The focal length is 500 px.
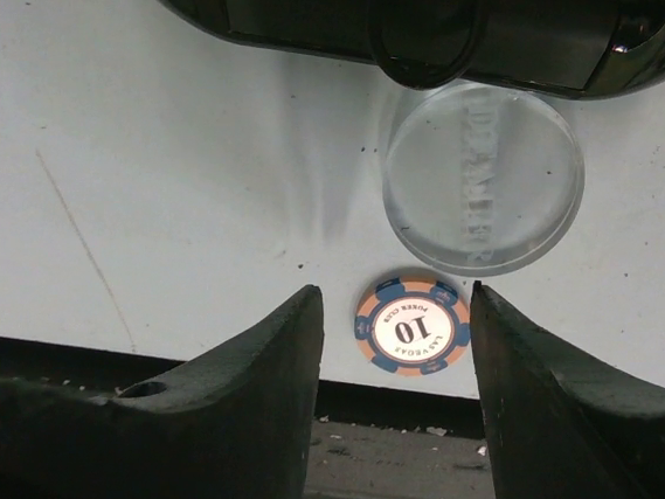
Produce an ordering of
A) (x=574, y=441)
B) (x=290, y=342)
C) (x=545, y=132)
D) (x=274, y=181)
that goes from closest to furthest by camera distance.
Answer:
(x=574, y=441) < (x=290, y=342) < (x=545, y=132) < (x=274, y=181)

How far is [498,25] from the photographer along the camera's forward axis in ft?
0.349

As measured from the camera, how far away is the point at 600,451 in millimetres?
52

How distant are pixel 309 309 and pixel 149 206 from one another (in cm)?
6.9

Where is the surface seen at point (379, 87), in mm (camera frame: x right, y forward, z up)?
(13, 138, 45)

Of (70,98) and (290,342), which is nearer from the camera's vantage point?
(290,342)

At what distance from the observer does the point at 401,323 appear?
172 mm

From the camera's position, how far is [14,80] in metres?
0.152

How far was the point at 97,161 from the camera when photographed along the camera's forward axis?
6.30 inches

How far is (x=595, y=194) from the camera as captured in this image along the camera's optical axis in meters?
0.143

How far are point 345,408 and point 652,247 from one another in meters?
0.123

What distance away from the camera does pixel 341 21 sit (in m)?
0.111

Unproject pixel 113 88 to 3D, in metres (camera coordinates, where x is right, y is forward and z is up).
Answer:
(-0.061, 0.149, 0.046)

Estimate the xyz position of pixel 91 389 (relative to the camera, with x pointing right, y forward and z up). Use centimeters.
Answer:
(-9.0, 20.3, -5.3)

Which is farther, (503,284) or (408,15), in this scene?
(503,284)

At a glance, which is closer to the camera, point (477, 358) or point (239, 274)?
point (477, 358)

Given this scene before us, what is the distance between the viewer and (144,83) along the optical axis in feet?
0.483

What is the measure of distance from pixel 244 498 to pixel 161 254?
109mm

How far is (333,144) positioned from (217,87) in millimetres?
36

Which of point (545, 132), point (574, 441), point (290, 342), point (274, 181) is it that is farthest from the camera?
point (274, 181)

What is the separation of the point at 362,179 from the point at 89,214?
0.288 ft

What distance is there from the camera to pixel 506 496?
0.101m
